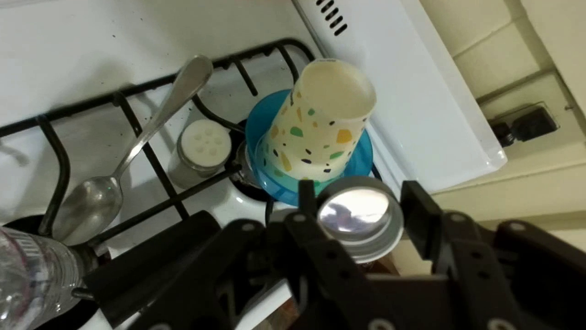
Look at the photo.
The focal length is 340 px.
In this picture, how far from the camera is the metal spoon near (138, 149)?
About 27.9 centimetres from the camera.
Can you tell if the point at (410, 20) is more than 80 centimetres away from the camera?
no
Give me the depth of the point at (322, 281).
Somewhere near 8.6 centimetres.
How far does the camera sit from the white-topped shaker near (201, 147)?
The camera is 25.9 centimetres from the white-topped shaker near (201, 147).
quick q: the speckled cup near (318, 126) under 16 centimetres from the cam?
no
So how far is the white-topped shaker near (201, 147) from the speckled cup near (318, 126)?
Estimated: 9.3 centimetres.
